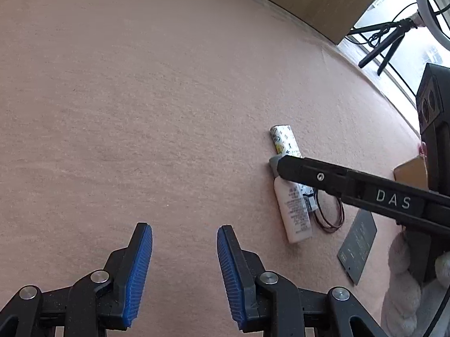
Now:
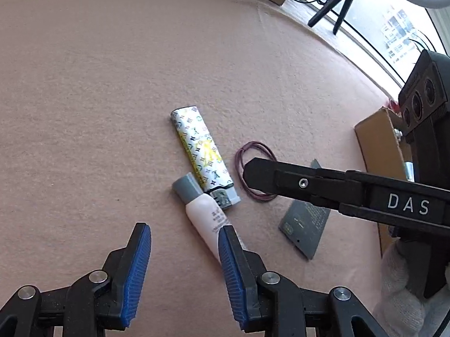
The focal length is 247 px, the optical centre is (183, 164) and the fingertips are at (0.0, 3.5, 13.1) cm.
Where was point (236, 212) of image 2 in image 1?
[310, 240]
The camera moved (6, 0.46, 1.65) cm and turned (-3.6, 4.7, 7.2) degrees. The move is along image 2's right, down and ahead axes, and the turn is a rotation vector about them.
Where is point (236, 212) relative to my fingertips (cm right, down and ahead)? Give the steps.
In image 1: (310, 240)
Lens distortion: too large to triangulate
Estimated depth: about 18.0 cm
Right of the camera: about 4.0 cm
Down from the camera: about 3.6 cm
Offset = (right, down, depth) - fingertips = (4.0, 3.6, 18.0) - (0.0, 3.5, 13.1) = (4.0, 0.1, 4.9) cm
Between the fingers? no
